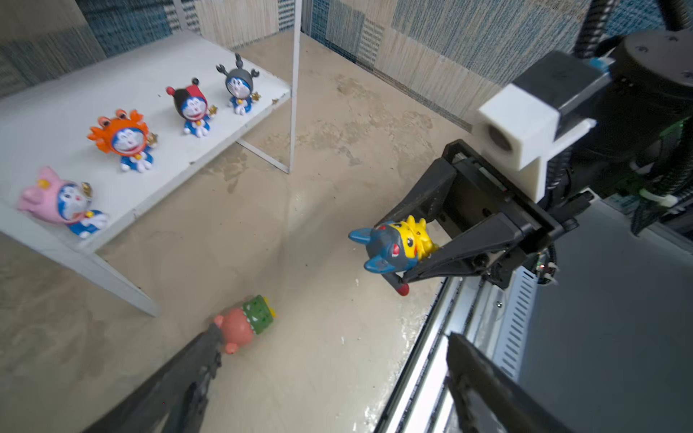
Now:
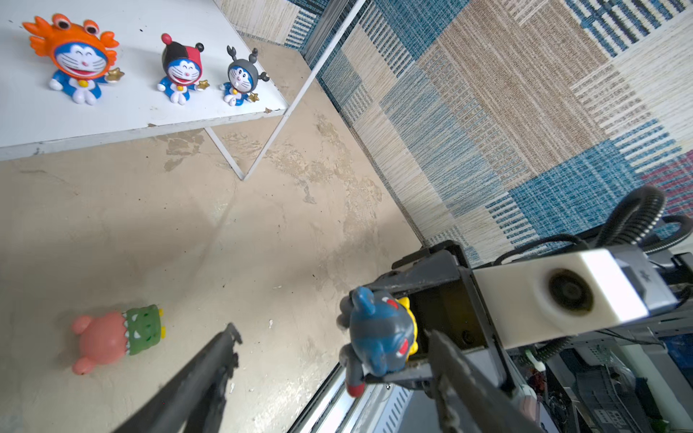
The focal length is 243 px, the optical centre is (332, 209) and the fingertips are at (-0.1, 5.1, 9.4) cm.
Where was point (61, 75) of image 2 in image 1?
[124, 158]
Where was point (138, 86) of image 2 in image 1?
[172, 139]
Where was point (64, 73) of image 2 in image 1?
[125, 156]
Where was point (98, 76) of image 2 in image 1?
[144, 146]
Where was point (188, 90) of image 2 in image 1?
[205, 121]
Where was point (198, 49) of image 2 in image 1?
[195, 84]
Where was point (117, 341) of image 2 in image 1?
[244, 326]
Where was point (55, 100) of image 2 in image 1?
[129, 177]
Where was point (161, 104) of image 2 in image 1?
[193, 143]
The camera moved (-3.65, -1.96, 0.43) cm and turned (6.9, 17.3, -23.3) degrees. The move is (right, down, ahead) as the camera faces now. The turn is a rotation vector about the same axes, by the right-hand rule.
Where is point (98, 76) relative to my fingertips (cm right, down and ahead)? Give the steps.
Same point in image 1: (144, 146)
Lens distortion: small, but non-square pixels can throw off triangulation
Depth by eye ≈ 16.8 cm
Right of the camera ≈ -16.2 cm
Down from the camera ≈ -8.6 cm
From the fingertips = (right, down, depth) − fingertips = (-16.2, -8.6, 16.8) − (-0.1, 5.1, 9.4) = (-16.1, -13.7, 7.4) cm
Between the fingers? no
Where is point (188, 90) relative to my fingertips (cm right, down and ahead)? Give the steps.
Same point in image 1: (205, 121)
Lens distortion: small, but non-square pixels can throw off triangulation
Depth by eye ≈ 23.4 cm
Right of the camera ≈ -13.8 cm
Down from the camera ≈ -10.7 cm
From the fingertips = (right, down, depth) − fingertips = (-13.8, -10.7, 23.4) − (-0.1, 5.1, 9.4) = (-13.7, -15.8, 14.0) cm
Between the fingers? no
